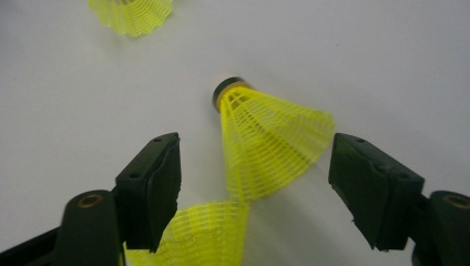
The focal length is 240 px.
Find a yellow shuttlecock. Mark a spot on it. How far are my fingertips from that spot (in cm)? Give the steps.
Where the fingertips would meet: pixel (253, 147), depth ≈ 11.2 cm
Yellow shuttlecock: pixel (132, 17), depth ≈ 20.9 cm
Ahead = object depth − fingertip depth = 20.9 − 11.2 = 9.7 cm
Right of the fingertips ≈ -9.8 cm
Down from the fingertips ≈ -10.8 cm
Distance = √(ahead² + right² + down²) = √(9.7² + (-9.8)² + (-10.8)²) = 17.5 cm
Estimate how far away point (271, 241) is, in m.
0.145
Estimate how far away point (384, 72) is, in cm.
17.5
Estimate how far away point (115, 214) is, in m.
0.060
